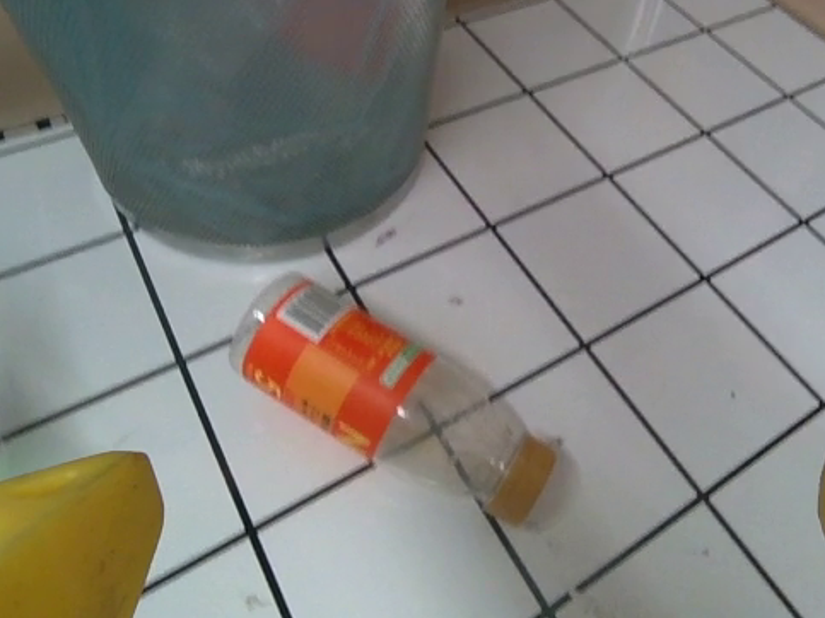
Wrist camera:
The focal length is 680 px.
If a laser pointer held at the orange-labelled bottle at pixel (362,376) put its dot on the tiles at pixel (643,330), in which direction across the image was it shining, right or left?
right
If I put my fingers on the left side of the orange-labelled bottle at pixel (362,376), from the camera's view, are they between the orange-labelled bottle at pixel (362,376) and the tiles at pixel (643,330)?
no
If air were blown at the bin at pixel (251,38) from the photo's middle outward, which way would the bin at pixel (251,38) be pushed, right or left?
left
